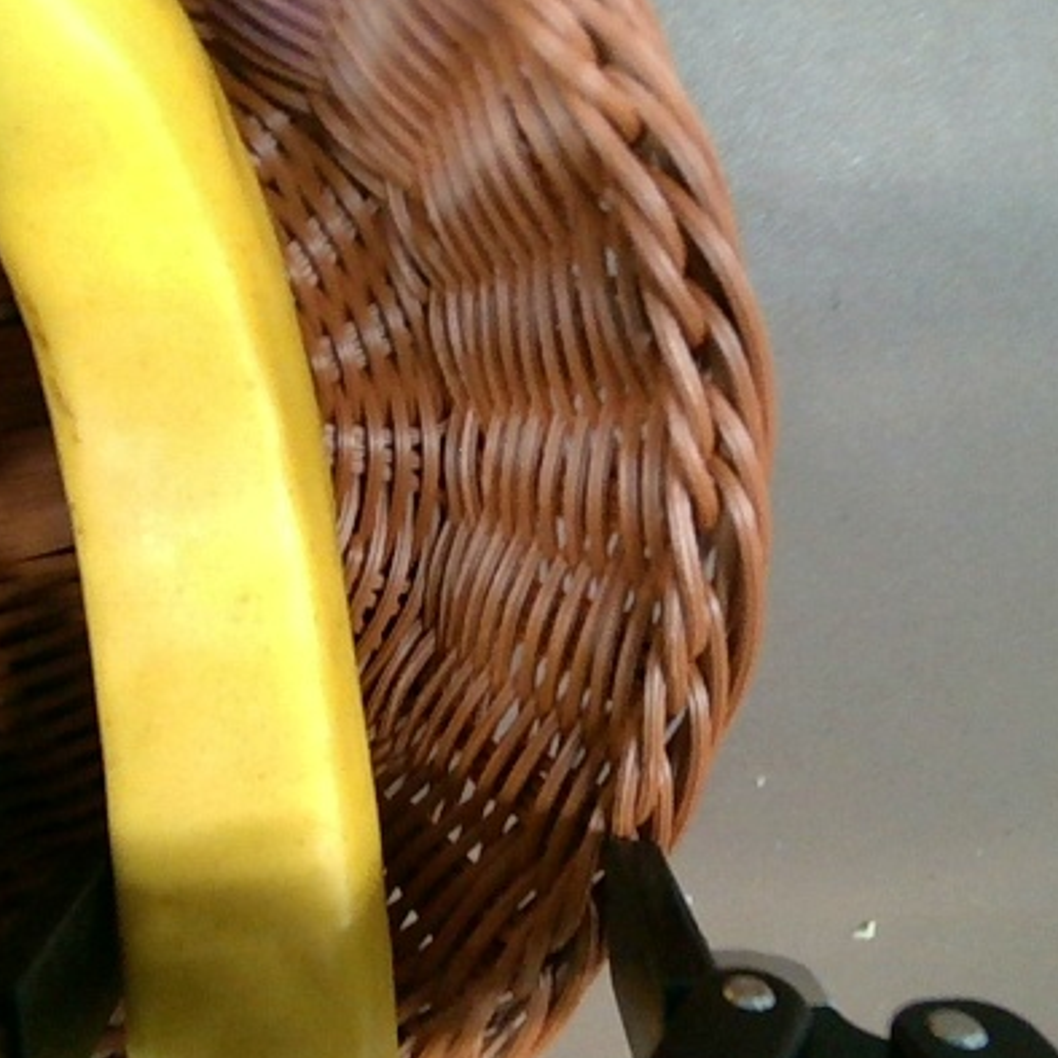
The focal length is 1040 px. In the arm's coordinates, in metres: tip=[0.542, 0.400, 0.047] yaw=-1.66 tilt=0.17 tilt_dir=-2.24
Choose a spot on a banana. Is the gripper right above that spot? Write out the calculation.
Banana: pixel (189, 549)
Spot straight below the gripper: (367, 874)
Offset right in the image ~ -0.023 m
Offset up in the image ~ 0.059 m
Image right, in the arm's axes = (cos(yaw), sin(yaw)) = (cos(-1.66), sin(-1.66)) = (-0.089, -0.996)
Image up, in the arm's axes = (-sin(yaw), cos(yaw)) = (0.996, -0.089)
Move = offset right * image right + offset up * image up = -0.023 * (-0.089, -0.996) + 0.059 * (0.996, -0.089) = (0.061, 0.018) m
Goal = tip + move = (0.542, 0.400) + (0.061, 0.018) = (0.603, 0.418) m
Distance to move = sqrt(0.061**2 + 0.018**2) = 0.064 m
Lined up (within 0.02 m)? 0.064 >= 0.02, so no
